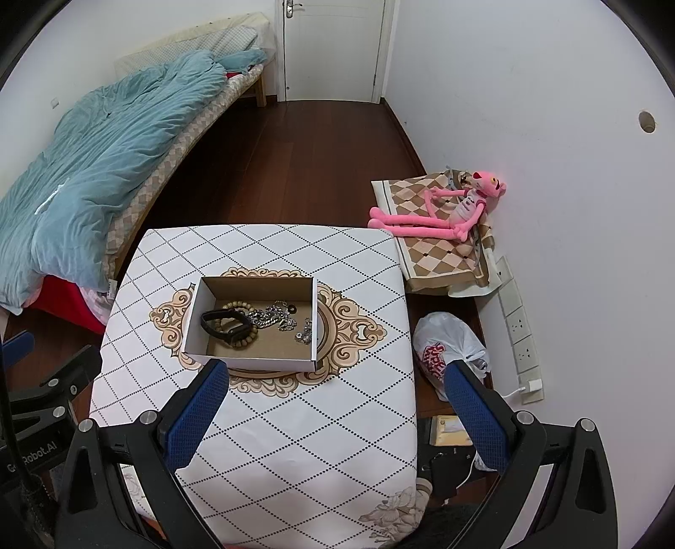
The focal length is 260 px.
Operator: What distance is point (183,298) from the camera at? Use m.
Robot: 0.407 meters
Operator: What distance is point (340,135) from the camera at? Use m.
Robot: 1.556 meters
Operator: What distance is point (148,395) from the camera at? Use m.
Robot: 0.313 meters
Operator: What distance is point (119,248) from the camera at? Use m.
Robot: 0.513 meters
